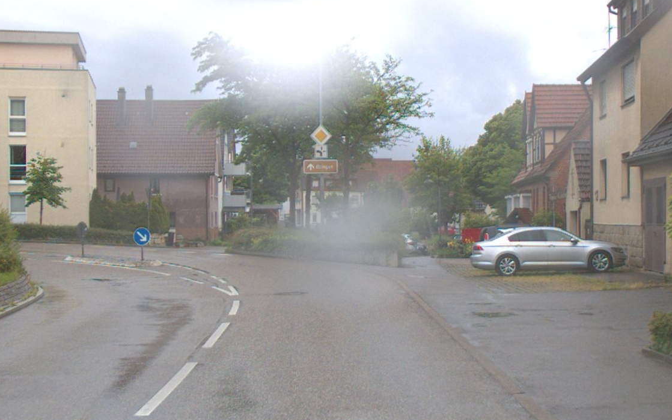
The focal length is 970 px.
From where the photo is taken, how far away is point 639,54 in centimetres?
2992

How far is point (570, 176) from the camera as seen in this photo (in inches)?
1694

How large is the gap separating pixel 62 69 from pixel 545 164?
29590mm

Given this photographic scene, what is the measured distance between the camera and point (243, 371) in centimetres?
1028

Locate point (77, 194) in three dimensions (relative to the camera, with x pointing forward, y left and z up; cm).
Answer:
(5883, 1570, 89)

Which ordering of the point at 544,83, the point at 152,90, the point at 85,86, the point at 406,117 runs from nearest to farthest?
the point at 406,117
the point at 544,83
the point at 85,86
the point at 152,90

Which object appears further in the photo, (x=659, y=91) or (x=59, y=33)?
(x=59, y=33)

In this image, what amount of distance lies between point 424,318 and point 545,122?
4000 centimetres

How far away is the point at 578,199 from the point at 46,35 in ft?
113

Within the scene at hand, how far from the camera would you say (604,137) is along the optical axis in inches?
1388

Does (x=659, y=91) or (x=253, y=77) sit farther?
(x=253, y=77)

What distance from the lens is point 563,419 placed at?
7439 mm

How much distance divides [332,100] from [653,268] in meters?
16.4

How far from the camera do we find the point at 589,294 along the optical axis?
19258mm

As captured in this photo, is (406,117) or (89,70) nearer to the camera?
(406,117)

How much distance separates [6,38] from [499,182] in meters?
35.2

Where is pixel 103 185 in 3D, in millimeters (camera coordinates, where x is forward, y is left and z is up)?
(71638, 17155, 1677)

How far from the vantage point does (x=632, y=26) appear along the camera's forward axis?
34061 mm

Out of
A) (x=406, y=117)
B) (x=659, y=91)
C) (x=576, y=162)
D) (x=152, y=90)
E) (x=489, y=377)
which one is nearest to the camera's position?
(x=489, y=377)

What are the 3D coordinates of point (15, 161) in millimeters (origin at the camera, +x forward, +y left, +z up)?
(62201, 20547, 2978)

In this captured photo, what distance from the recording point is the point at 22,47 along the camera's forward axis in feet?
195

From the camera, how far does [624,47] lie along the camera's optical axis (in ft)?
101

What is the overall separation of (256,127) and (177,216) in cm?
3073
